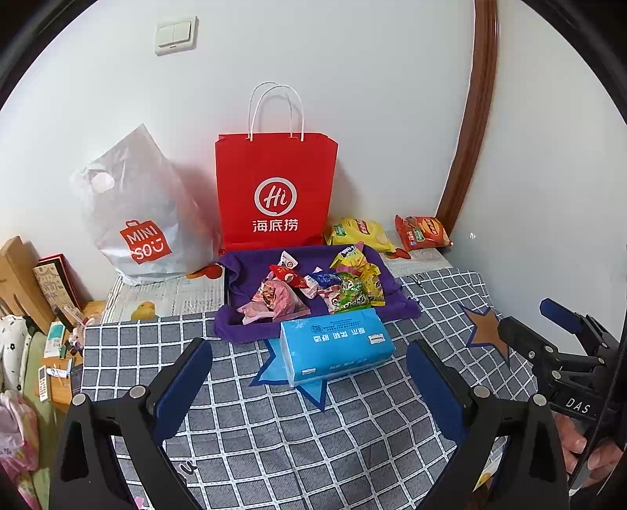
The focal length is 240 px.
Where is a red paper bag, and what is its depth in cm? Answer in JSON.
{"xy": [274, 188], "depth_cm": 44.6}
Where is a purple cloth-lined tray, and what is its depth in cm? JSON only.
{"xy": [243, 271], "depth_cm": 49.9}
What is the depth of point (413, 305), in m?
0.442
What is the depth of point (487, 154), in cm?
51.2
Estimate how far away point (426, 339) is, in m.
0.409
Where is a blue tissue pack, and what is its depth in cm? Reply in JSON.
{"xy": [337, 345], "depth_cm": 32.3}
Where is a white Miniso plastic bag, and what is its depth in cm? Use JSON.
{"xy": [141, 212], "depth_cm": 33.7}
